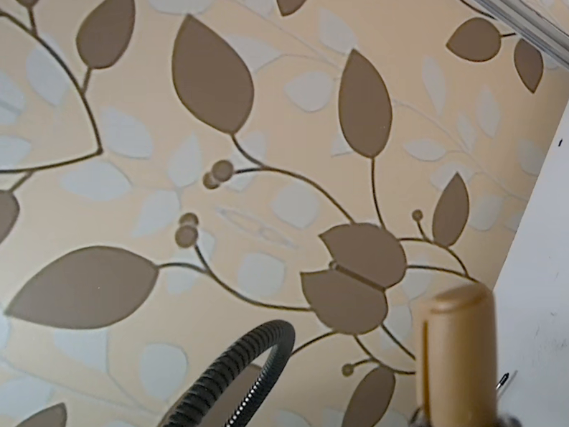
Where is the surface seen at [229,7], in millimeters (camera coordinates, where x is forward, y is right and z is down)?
(730, -69, -272)

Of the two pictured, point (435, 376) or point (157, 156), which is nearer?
point (435, 376)

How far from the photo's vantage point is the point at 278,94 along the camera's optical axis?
0.730 m

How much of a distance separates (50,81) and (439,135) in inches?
20.09

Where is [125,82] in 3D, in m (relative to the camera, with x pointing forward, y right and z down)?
(0.729, -0.190, -0.162)

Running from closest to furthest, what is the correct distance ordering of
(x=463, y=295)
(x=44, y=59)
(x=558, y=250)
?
(x=463, y=295)
(x=558, y=250)
(x=44, y=59)

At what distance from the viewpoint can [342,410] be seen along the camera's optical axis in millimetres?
735

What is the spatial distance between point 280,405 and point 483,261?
35.5 cm

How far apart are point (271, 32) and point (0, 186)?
0.364m

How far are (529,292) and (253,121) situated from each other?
439mm

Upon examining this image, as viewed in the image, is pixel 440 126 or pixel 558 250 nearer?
pixel 558 250

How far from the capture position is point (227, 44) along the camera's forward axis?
0.730 metres

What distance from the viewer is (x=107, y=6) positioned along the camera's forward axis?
28.70 inches

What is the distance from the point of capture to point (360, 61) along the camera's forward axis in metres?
0.731

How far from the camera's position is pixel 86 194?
73.0 centimetres

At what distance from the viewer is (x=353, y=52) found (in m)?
0.732

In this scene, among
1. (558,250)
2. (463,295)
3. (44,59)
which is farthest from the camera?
(44,59)

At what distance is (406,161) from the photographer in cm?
73.3

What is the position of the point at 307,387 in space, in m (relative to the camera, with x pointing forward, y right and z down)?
(0.734, 0.040, 0.231)

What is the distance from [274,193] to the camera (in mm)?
731

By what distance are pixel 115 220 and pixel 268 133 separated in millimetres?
212

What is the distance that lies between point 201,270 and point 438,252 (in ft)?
1.097

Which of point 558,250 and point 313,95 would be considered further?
point 313,95
